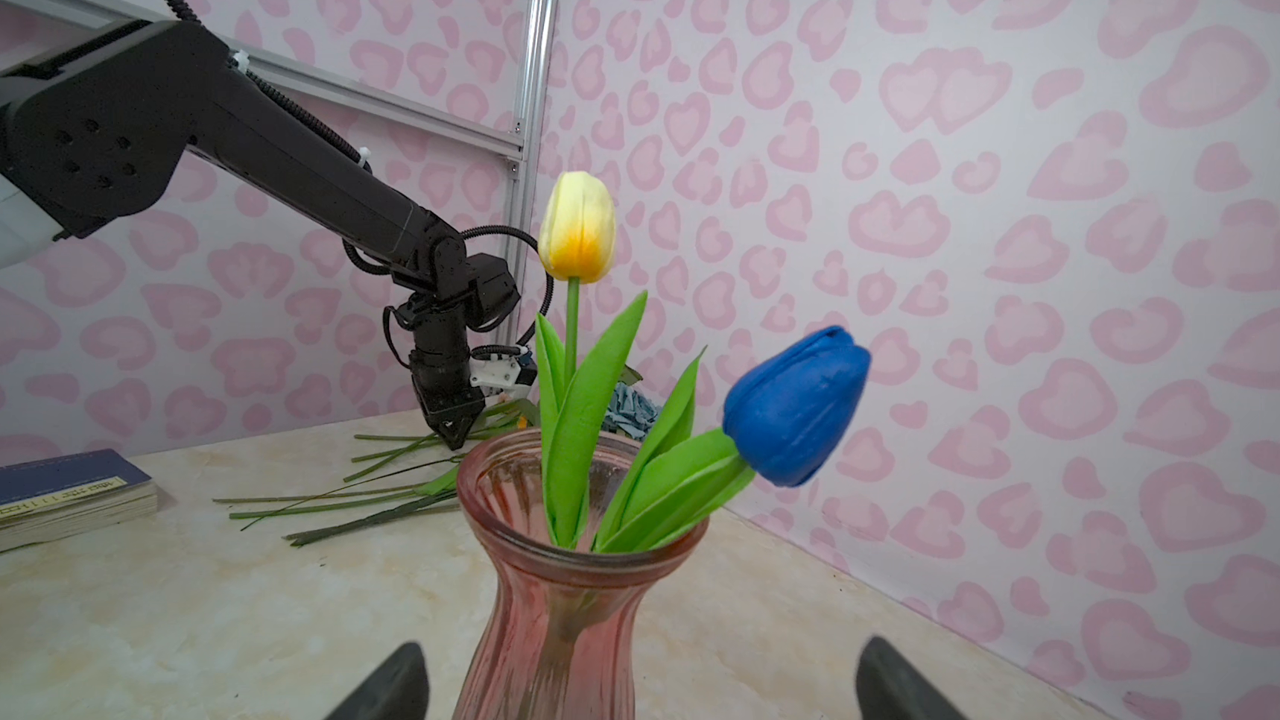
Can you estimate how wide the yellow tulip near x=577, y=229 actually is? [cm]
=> 3.1 centimetres, roughly.
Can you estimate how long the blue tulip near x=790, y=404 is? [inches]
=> around 1.7 inches
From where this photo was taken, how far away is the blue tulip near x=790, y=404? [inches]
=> Roughly 5.3 inches.
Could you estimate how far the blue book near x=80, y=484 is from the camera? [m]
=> I'd estimate 0.434 metres.
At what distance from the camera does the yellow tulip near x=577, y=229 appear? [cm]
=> I'd say 20.8 centimetres.
